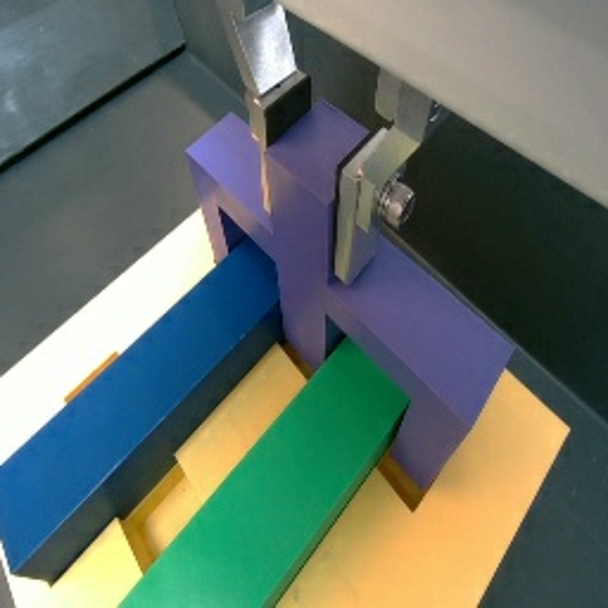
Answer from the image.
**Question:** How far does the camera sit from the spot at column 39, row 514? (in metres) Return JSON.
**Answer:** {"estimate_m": 0.152}

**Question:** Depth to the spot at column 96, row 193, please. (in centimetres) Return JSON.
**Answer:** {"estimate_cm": 34.7}

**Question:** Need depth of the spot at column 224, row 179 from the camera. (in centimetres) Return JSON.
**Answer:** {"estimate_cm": 17.7}

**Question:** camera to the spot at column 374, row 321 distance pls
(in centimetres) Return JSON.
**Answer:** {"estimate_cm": 14.1}

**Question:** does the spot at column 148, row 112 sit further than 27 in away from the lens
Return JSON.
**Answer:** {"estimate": false}

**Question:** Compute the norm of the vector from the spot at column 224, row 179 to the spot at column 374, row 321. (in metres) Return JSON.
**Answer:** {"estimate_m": 0.089}

